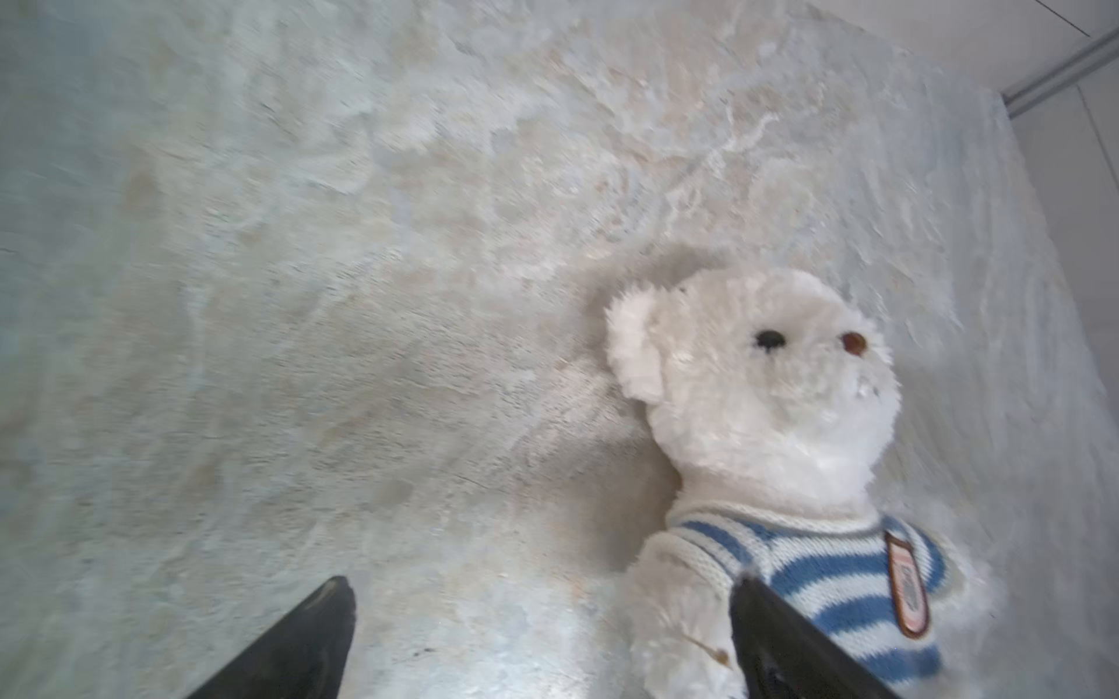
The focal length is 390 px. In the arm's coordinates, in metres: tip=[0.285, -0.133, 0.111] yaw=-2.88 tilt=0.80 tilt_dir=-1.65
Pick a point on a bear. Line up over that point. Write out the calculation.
Bear: pixel (756, 394)
Going straight down, the gripper lands at: (464, 545)
Offset right in the picture ≈ 0.113 m
Offset up in the picture ≈ 0.061 m
Picture right, in the arm's axes = (cos(yaw), sin(yaw)) = (cos(-2.88), sin(-2.88)) = (-0.966, -0.259)
Picture up, in the arm's axes = (-sin(yaw), cos(yaw)) = (0.259, -0.966)
Move = offset right × picture right + offset up × picture up = 0.113 × (-0.966, -0.259) + 0.061 × (0.259, -0.966) = (-0.093, -0.088) m
Goal = tip + move = (0.285, -0.133) + (-0.093, -0.088) = (0.192, -0.221) m
Length of the move = √((-0.093)² + (-0.088)²) = 0.128 m
Lined up before moving (within 0.02 m)? 0.128 ≥ 0.02, so no
